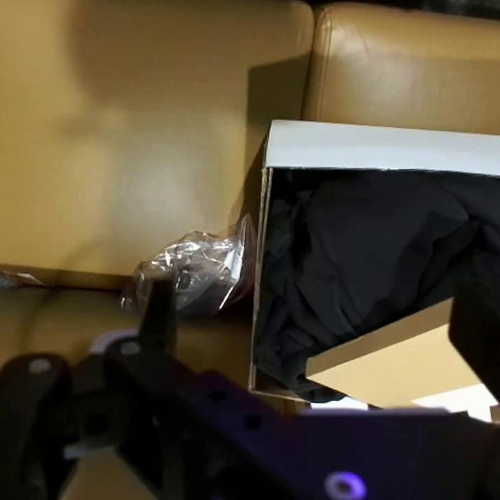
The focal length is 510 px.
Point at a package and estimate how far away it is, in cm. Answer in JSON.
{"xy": [207, 259], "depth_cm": 82.4}
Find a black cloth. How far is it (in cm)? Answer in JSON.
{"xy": [380, 237], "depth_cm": 51.5}
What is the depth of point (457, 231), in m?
0.536
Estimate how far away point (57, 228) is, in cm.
84.8
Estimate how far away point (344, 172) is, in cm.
57.5
